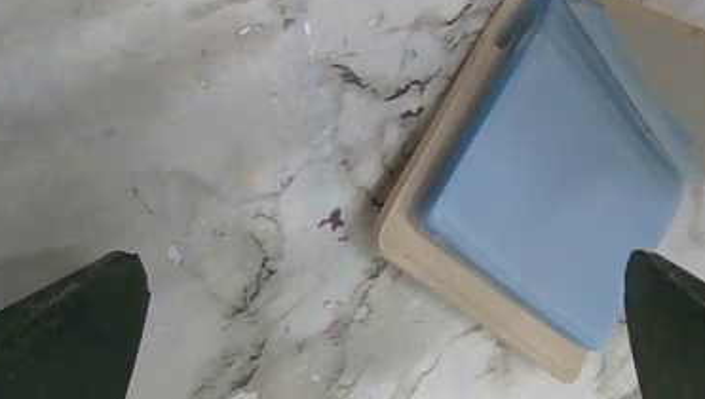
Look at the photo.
camera to the spot at pixel 270,360 distance pls
7.6 inches
The spot at pixel 415,325 from the spot at pixel 270,360, distance?
1.7 inches
Tell me the distance from the viewpoint to the spot at pixel 369,392.
8.6 inches
Determine the distance from the spot at pixel 485,31 to the spot at pixel 130,198.
3.7 inches
